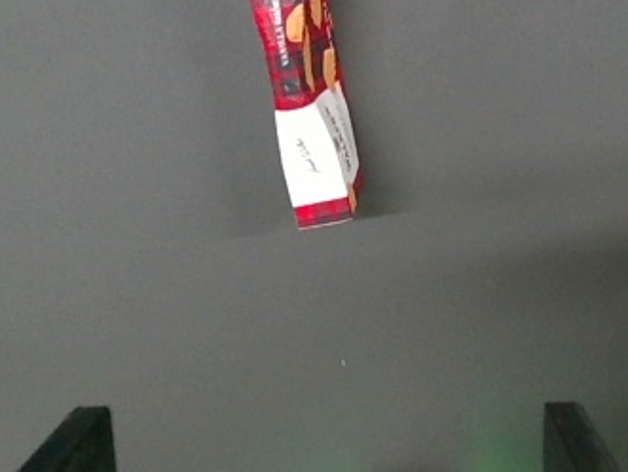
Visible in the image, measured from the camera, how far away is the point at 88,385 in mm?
731

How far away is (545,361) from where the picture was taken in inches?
26.85

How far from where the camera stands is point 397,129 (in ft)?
2.014

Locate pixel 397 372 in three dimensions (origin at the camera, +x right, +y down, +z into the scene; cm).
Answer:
(7.9, 12.7, 69.9)

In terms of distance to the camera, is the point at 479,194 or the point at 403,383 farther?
the point at 403,383

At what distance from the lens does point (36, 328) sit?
0.712 m

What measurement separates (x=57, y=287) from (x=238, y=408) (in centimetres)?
20.2

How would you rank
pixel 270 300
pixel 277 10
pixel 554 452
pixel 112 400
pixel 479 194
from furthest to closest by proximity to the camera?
pixel 112 400, pixel 270 300, pixel 479 194, pixel 277 10, pixel 554 452

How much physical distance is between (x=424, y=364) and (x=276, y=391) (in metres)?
0.142

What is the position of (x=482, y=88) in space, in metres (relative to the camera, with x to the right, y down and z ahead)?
(0.140, -0.123, 0.594)

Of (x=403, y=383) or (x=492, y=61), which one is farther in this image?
(x=403, y=383)

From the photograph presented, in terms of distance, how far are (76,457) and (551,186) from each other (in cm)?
54.8

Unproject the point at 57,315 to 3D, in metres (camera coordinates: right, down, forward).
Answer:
(-0.233, 0.071, 0.705)

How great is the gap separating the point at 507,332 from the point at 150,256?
0.331 metres

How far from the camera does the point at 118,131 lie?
0.635 meters

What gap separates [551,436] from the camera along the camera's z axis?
5.51 inches

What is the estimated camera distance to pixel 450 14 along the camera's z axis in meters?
0.575

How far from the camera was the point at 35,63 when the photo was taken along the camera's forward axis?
0.619 m

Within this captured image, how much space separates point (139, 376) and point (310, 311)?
176 millimetres

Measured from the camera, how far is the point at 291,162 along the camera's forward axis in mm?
536

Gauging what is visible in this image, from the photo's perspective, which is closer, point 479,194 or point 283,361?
point 479,194

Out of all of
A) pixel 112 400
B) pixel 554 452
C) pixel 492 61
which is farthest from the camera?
pixel 112 400

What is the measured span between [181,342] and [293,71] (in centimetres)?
30.7
